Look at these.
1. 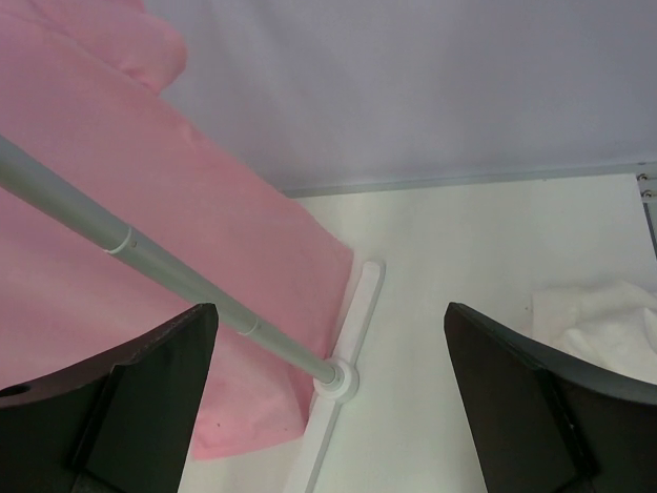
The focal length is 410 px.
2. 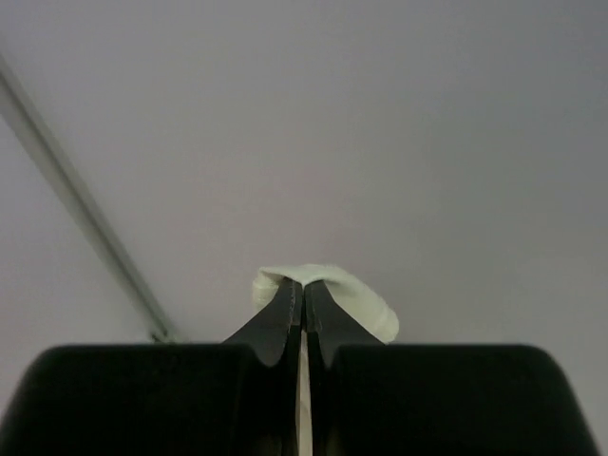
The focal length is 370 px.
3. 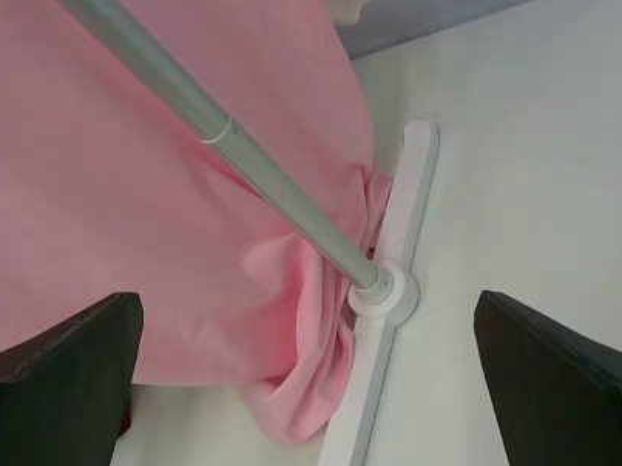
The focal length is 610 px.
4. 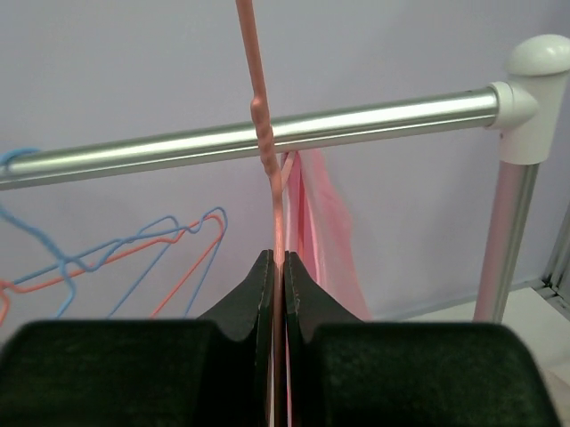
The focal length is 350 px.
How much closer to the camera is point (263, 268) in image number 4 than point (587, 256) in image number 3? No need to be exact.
36 centimeters.
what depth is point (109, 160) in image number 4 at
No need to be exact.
Approximately 20 centimeters.
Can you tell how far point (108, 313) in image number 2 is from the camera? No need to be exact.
Approximately 65 centimeters.
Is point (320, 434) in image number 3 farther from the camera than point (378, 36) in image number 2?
Yes.
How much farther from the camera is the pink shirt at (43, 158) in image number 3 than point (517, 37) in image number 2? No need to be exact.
11 centimeters.
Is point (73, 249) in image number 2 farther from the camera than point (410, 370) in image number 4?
Yes.
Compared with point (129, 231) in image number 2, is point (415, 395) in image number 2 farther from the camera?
No.
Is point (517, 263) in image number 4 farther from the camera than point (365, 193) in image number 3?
Yes.
